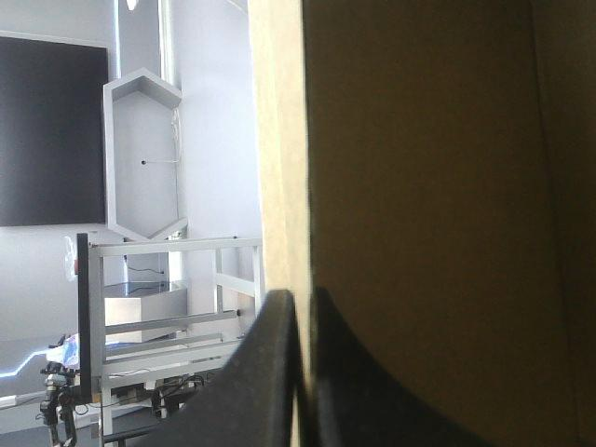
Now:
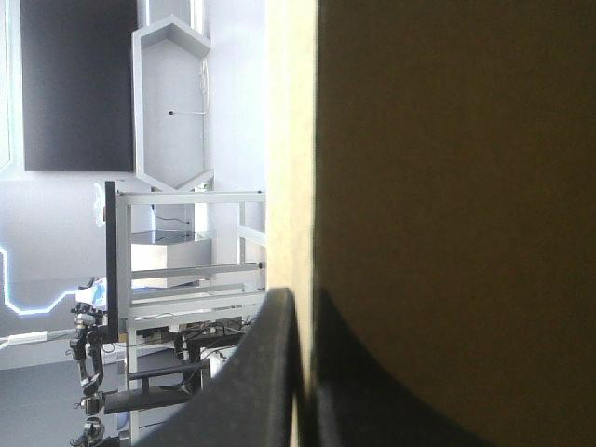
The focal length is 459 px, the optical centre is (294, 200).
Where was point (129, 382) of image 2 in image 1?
[105, 445]
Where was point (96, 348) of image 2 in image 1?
[68, 411]
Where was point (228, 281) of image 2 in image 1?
[206, 331]
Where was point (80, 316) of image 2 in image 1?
[51, 376]
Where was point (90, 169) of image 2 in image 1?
[60, 223]
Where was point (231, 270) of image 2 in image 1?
[208, 319]
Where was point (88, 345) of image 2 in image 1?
[59, 407]
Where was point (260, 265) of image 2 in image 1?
[238, 312]
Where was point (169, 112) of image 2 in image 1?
[141, 161]
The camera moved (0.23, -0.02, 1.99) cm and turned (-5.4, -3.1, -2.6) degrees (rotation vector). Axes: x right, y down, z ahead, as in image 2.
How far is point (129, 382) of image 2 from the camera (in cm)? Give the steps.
Same point in image 1: (105, 445)
Lens distortion: small
Corrected for the turn = (105, 445) rotated by (5.4, 3.1, 2.6) degrees = (132, 380)
Disparity in x = 132 - 129 = 3 px, too small to triangulate
Depth by eye ≈ 221.9 cm
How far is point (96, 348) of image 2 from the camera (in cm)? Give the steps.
Same point in image 1: (68, 411)
Lens distortion: small
Corrected for the turn = (68, 411) rotated by (5.4, 3.1, 2.6) degrees = (98, 347)
Disparity in x = 98 - 96 = 2 px, too small to triangulate
Depth by eye ≈ 233.0 cm
